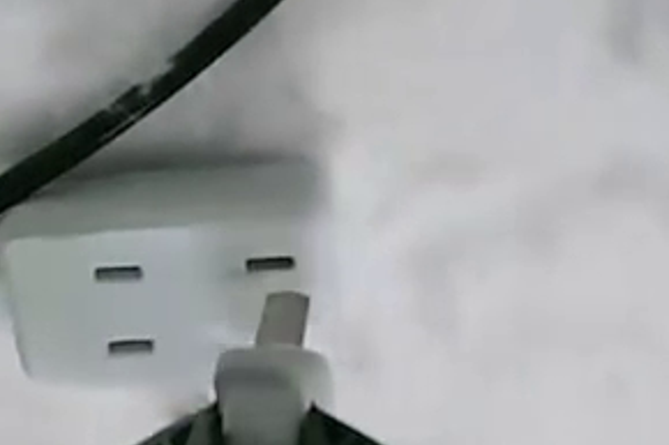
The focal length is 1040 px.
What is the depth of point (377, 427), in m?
0.189
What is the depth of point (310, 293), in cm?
17.1
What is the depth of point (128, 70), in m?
0.162
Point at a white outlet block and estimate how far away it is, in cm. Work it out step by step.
Position in the image: (128, 280)
Edge pixels: (143, 174), (155, 383)
Span in pixels = sqrt((155 - 143)**2 + (383 - 174)**2) = 209 px
Physical span ~ 3.6 cm
Distance from the camera = focal length * physical span / span in pixels = 1040 * 3.6 / 209 = 17.9 cm
